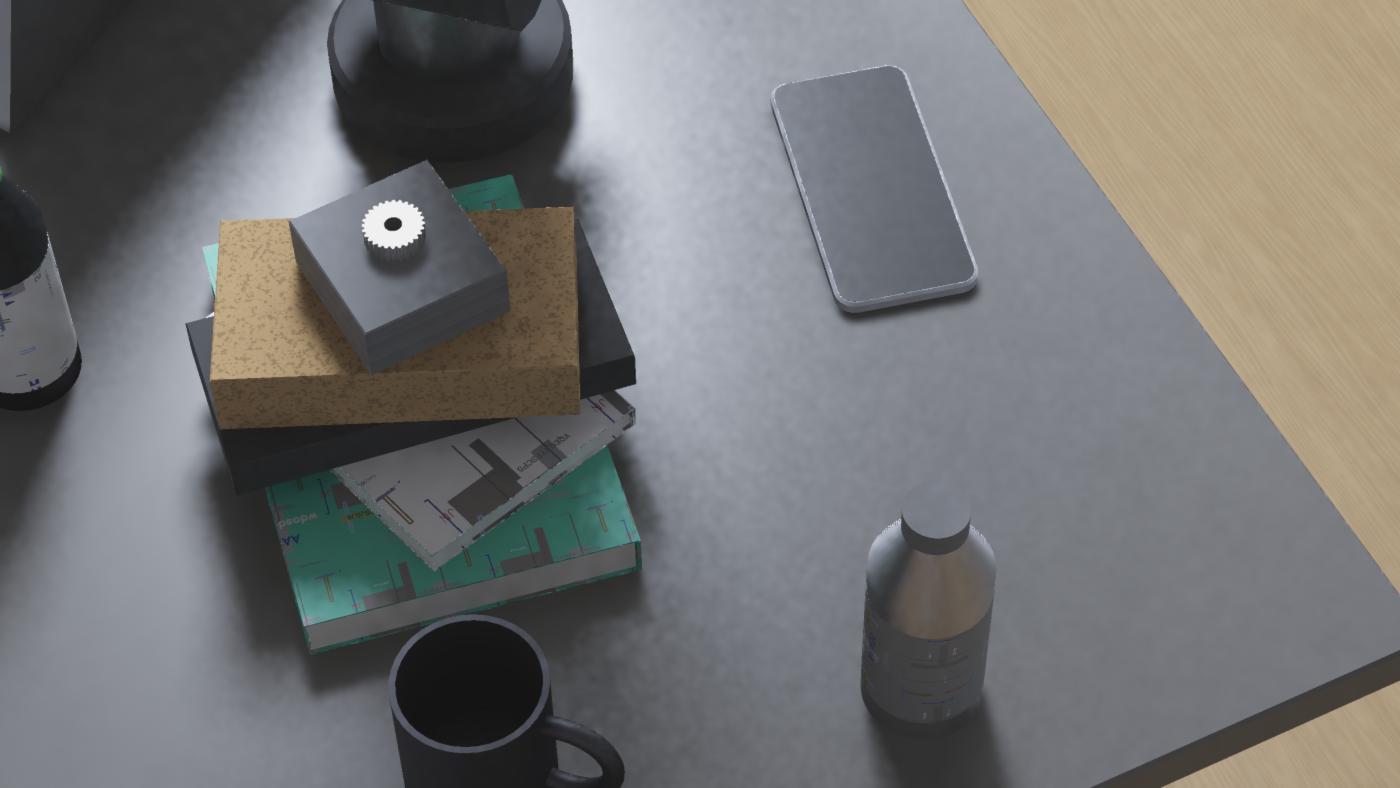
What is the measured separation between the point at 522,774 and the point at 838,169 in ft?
1.368

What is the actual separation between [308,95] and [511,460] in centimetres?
30.0

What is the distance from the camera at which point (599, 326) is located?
1.527m

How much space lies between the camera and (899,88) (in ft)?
5.546

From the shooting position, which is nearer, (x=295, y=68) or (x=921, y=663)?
(x=921, y=663)

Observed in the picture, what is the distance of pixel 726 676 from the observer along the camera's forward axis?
1.481m

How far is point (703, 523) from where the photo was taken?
153.4cm

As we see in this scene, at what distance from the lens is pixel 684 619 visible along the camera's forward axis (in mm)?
1501

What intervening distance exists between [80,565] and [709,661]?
309 mm

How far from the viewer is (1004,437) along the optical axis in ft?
5.125

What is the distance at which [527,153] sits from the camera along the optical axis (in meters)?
1.677

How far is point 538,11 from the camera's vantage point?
169.1 centimetres

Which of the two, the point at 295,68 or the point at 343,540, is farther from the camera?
the point at 295,68

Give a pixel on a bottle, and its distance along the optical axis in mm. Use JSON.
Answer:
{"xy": [927, 616], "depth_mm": 1377}

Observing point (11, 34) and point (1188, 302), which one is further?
point (1188, 302)

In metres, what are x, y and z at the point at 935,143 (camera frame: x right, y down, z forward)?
(0.125, -0.133, 1.678)

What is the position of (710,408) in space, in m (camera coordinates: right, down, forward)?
(0.005, 0.007, 1.575)

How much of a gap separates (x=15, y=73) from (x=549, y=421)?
356 millimetres
